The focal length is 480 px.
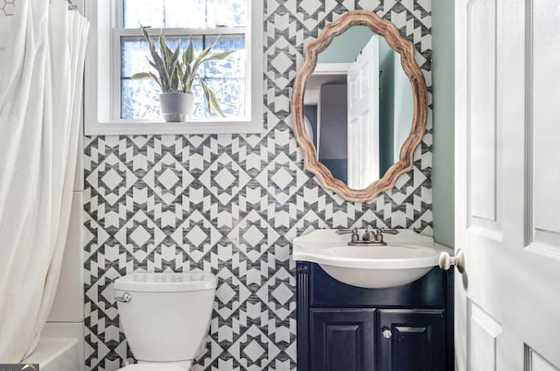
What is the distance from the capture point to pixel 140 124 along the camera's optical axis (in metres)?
2.22

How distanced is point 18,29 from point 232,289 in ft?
4.50

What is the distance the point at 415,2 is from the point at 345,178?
0.87m

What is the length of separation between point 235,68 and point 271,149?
498 mm

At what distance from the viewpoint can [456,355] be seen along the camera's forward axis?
1327mm

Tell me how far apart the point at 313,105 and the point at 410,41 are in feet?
1.72

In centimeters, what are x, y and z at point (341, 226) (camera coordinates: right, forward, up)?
(28, 222, -19)

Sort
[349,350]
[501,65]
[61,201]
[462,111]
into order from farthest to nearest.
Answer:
[61,201] > [349,350] > [462,111] > [501,65]

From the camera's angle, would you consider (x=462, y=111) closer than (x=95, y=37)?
Yes

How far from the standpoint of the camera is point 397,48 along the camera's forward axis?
7.14ft

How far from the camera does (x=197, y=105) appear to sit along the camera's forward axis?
2.41m

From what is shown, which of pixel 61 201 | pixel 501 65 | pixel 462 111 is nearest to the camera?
pixel 501 65

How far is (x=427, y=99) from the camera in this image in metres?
2.18

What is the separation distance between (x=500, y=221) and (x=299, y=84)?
134 centimetres

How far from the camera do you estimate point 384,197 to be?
2.20m

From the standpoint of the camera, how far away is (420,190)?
2197 mm

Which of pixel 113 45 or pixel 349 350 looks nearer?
pixel 349 350

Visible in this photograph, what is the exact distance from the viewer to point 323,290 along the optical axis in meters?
1.76

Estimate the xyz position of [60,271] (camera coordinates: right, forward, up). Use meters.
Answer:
(-1.00, 2.19, -0.39)

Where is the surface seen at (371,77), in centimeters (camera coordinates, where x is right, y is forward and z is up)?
(41, 217, 49)

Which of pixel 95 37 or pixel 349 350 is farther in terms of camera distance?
pixel 95 37

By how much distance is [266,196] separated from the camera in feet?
7.27

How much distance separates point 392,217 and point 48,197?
1.46m
